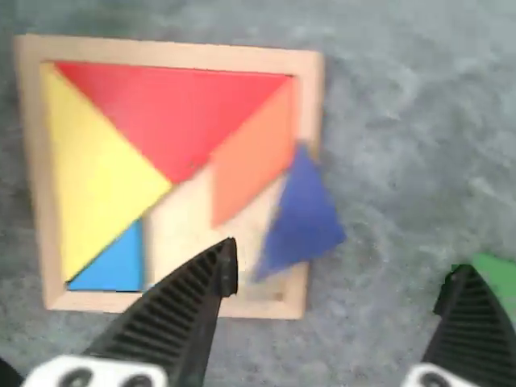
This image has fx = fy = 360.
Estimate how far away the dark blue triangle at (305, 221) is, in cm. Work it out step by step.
Actual span ~ 3.5 cm
Opposite edges: (277, 211), (345, 235)
Span in pixels = sqrt((345 - 277)**2 + (235 - 211)**2) = 72 px
Depth = focal length * actual span / span in pixels = 360 * 3.5 / 72 = 17.5 cm
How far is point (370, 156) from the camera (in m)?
0.174
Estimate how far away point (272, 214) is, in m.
0.178
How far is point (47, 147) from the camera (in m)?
0.166
